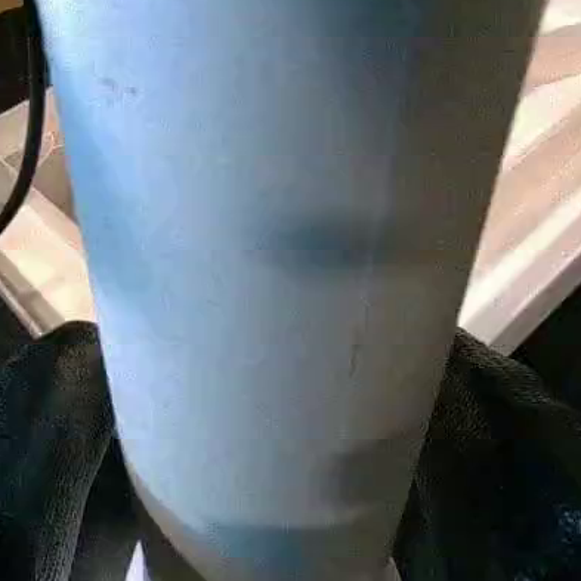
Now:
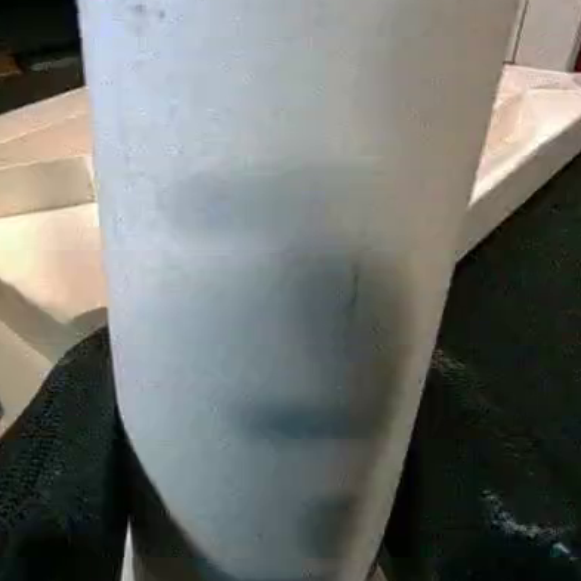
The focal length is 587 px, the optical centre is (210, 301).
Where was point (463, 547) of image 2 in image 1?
on the gripper
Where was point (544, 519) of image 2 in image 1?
on the gripper
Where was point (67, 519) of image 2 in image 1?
on the gripper
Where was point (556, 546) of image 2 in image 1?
on the gripper
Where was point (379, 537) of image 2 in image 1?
on the gripper
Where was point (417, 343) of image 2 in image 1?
on the gripper
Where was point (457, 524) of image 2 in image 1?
on the gripper
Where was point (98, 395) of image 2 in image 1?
on the gripper
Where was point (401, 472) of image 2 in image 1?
on the gripper
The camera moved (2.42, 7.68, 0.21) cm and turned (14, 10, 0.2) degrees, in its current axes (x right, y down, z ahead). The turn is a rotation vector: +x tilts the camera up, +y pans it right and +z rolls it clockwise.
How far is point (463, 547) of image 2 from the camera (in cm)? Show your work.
Same point in image 1: it moves with the camera, so can't triangulate
Estimated depth ≈ 6.7 cm
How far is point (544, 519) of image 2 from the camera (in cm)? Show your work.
Same point in image 1: it moves with the camera, so can't triangulate
Estimated depth ≈ 6.0 cm
